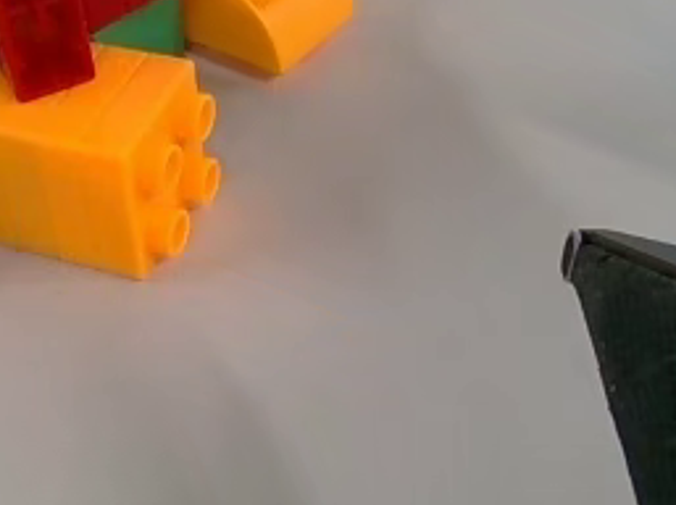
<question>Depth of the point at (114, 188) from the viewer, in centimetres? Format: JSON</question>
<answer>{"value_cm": 16.9}</answer>
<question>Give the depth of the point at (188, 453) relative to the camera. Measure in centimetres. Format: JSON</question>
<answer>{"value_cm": 15.9}</answer>
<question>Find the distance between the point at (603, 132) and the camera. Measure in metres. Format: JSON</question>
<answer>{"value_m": 0.214}</answer>
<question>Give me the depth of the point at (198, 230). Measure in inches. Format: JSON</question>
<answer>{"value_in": 7.7}</answer>
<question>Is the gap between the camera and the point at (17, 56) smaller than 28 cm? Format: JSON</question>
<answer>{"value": true}</answer>
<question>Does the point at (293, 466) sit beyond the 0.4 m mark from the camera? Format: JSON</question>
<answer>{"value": false}</answer>
